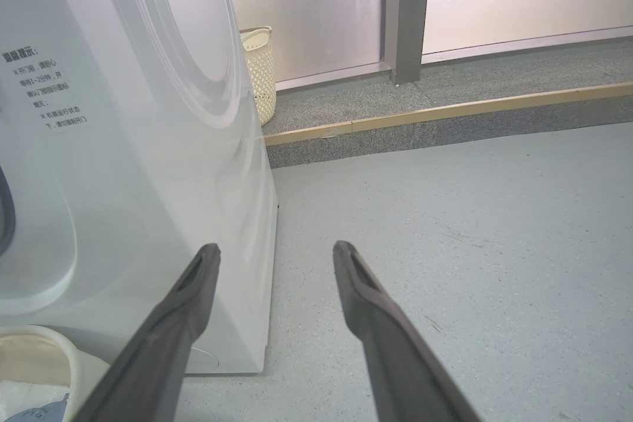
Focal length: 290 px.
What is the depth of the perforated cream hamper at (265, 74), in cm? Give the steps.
Real span ~ 25.5 cm
Endpoints: (255, 28), (274, 114)
Span in pixels = sqrt((274 - 255)**2 + (114 - 28)**2) = 88 px
Distance from the camera = focal length * real span / span in pixels = 290 * 25.5 / 88 = 84.0 cm
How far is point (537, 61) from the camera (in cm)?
93.5
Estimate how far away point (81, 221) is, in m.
0.241
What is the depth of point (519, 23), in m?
0.968
